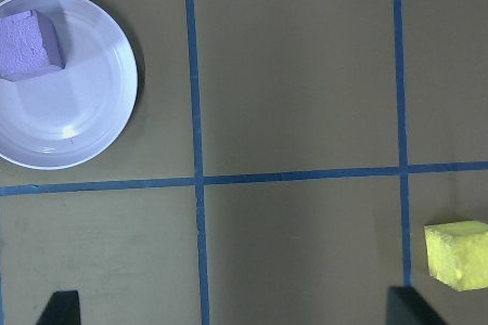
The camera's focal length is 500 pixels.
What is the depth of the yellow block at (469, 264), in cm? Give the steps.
True span: about 7.7 cm
Opposite edges: (464, 221), (472, 289)
Apparent span = sqrt((472 - 464)^2 + (289 - 221)^2) = 68 px
Depth = focal length * true span / apparent span = 500 * 7.7 / 68 = 56.6 cm
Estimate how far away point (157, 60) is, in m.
0.579
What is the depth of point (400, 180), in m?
0.585
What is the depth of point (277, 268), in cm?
58.4
